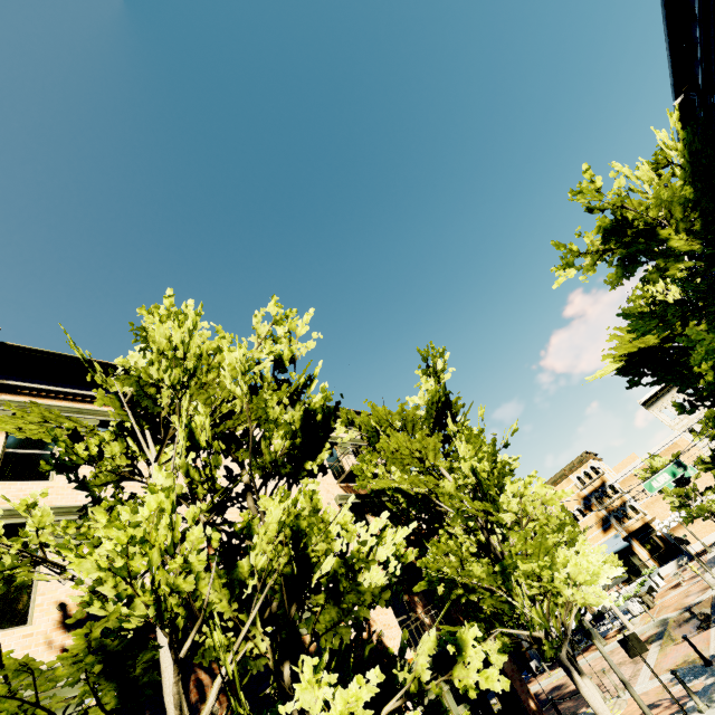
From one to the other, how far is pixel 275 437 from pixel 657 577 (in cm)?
3873

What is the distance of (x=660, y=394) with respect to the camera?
136 feet

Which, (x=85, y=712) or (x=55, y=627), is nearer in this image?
(x=55, y=627)

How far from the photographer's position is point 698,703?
930 centimetres

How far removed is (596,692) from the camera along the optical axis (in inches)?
324

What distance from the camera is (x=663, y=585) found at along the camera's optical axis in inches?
1163

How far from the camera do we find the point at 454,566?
9375 mm

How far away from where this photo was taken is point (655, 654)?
16000mm

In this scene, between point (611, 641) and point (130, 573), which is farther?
point (611, 641)

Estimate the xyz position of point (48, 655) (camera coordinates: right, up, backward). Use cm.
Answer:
(-544, -524, -630)

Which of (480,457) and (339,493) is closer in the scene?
(480,457)

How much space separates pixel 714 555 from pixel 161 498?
4101 cm

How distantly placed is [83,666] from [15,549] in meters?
1.91

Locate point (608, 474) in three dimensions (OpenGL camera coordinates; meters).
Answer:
(29.53, -13.75, -42.09)

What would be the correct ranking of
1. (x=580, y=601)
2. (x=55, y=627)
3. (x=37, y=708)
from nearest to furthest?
(x=37, y=708) < (x=55, y=627) < (x=580, y=601)

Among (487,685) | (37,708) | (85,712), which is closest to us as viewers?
(37,708)

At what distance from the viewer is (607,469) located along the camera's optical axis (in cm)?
4331

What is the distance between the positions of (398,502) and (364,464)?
1.79 meters

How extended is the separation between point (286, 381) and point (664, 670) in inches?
725

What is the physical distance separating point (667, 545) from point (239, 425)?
47.9 meters

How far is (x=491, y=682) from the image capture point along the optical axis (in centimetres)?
458

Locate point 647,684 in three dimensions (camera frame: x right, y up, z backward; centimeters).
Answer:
(1072, -1208, -1322)

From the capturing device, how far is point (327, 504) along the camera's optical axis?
12.9 m
